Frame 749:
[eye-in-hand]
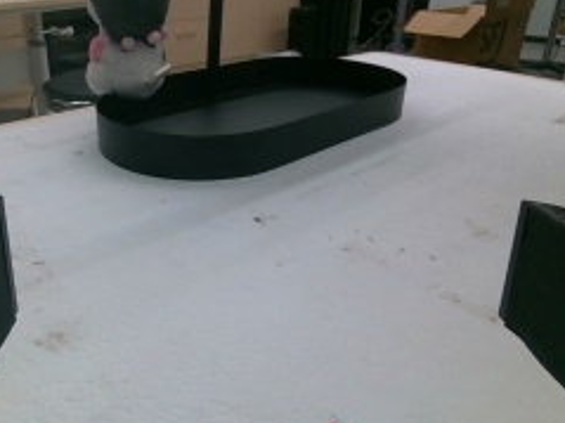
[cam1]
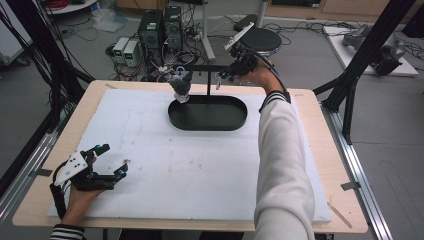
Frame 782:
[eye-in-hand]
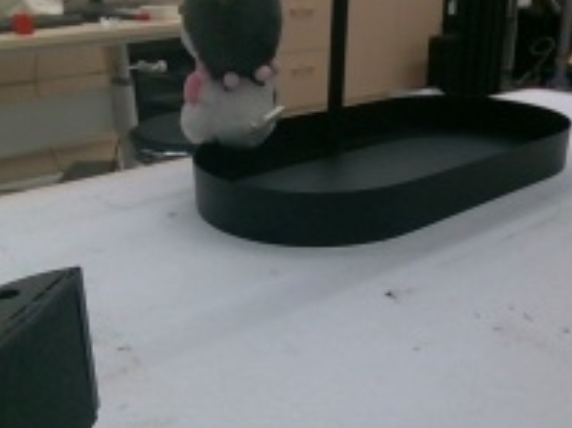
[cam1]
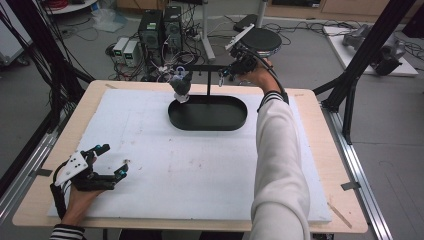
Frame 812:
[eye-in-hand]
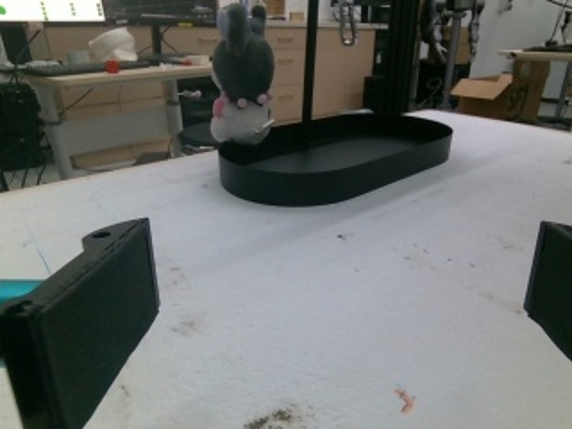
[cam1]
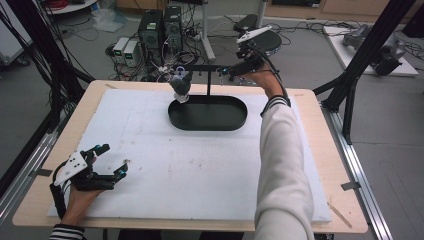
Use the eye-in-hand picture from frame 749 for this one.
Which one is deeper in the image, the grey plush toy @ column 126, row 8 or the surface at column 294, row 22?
the surface at column 294, row 22
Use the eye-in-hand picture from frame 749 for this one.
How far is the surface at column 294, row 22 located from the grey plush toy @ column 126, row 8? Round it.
3.23 m
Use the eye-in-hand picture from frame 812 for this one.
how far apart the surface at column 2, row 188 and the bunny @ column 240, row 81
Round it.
1.43 m
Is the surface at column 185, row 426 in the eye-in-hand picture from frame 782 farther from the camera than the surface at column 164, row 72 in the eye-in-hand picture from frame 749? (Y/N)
N
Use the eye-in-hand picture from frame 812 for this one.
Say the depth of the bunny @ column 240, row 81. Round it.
0.35 m
